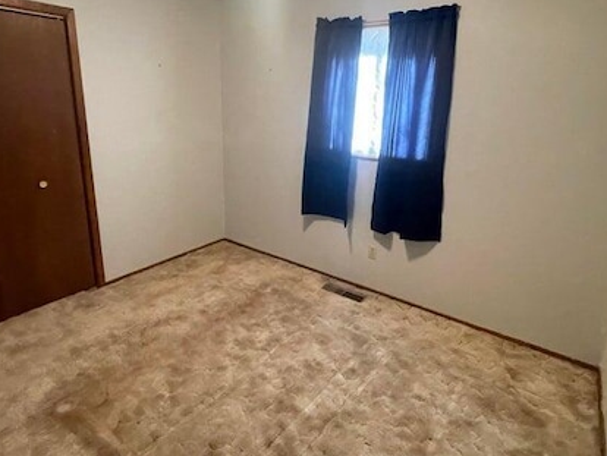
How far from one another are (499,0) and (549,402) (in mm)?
2240

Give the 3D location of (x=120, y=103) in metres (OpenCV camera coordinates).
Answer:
(-1.42, -0.98, 2.82)

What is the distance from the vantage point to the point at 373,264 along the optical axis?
301cm

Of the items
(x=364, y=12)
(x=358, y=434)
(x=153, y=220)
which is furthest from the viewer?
(x=153, y=220)

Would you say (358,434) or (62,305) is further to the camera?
(62,305)

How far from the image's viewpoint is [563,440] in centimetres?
178

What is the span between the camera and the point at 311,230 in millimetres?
3325

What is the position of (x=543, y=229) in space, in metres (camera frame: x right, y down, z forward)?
(1.44, 0.00, 2.20)

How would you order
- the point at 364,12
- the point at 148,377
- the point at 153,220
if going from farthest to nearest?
1. the point at 153,220
2. the point at 364,12
3. the point at 148,377

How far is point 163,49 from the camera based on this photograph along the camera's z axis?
9.75ft

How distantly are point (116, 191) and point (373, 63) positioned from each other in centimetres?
226

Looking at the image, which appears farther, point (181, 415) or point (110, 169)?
point (110, 169)

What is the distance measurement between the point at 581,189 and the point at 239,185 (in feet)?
9.17

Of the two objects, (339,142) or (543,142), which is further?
(339,142)

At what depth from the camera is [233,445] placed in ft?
5.72

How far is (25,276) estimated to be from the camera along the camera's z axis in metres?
2.65

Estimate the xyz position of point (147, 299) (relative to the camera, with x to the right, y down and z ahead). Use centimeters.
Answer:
(-118, 53, 288)

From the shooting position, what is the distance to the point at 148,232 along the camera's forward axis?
3321 millimetres

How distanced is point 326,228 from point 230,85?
1.64 meters

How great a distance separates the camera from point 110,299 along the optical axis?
2.87 metres

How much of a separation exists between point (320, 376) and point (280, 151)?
1933 millimetres

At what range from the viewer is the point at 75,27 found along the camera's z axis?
2.45 meters

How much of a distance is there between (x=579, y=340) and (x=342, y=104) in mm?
2174
